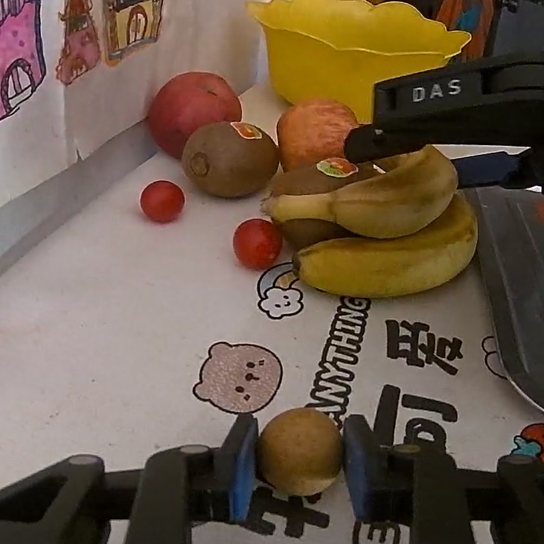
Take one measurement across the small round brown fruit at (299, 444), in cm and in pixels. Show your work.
Actual size ~ 2.6 cm
Endpoints: (299, 408), (299, 497)
Apparent size = 497 - 408 = 89 px
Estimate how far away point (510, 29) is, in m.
1.51
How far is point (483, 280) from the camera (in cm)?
26.6
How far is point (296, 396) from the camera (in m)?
0.20
